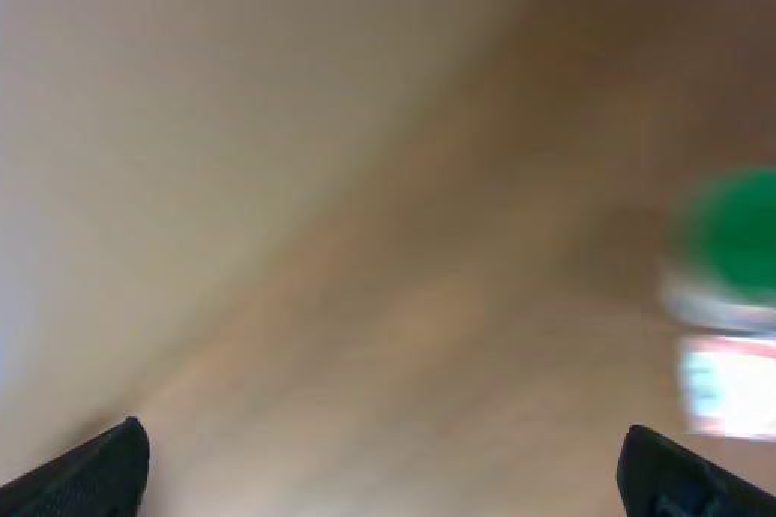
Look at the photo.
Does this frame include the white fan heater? no
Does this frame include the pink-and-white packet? yes
